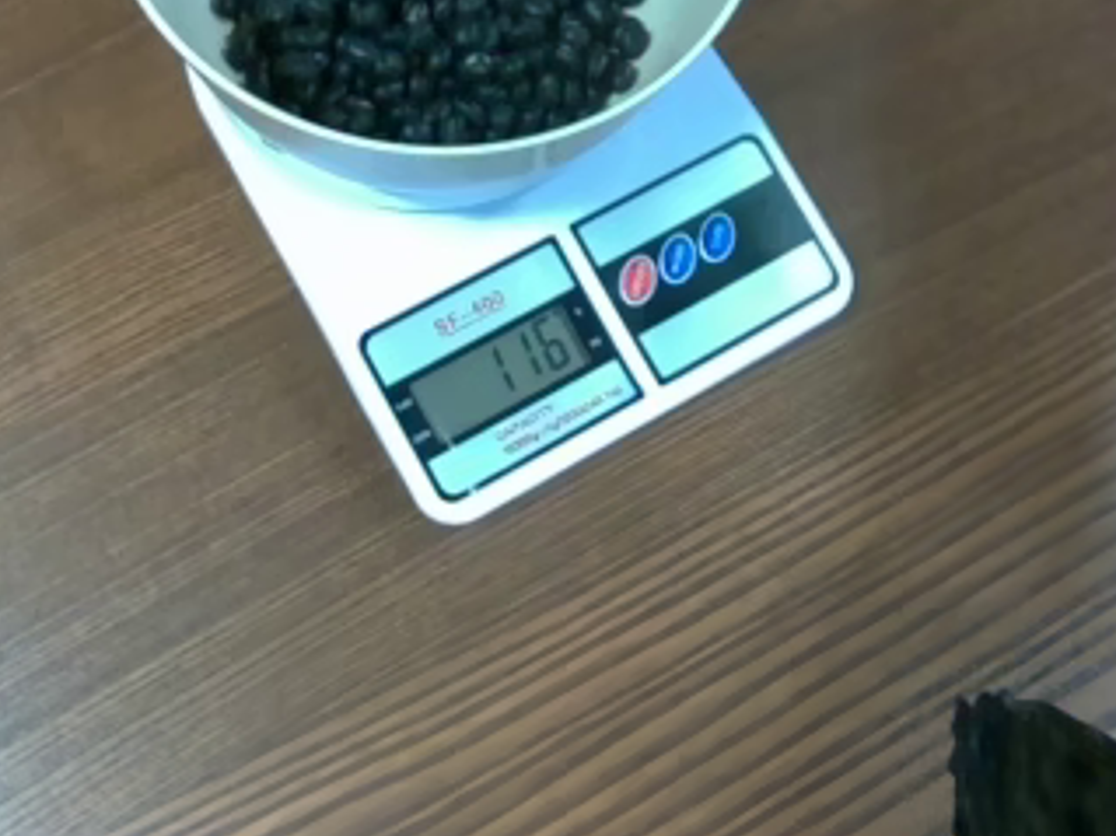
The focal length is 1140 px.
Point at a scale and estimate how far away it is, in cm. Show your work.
Location: (544, 313)
Edges: (316, 309), (735, 83)
Size in the image = sqrt((735 - 316)^2 + (309 - 83)^2) = 476 px
True size: about 14.8 cm
Depth = focal length * true size / size in the image = 1140 * 14.8 / 476 = 35.4 cm
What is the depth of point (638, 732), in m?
0.32
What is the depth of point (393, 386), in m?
0.33
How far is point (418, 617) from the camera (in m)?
0.33
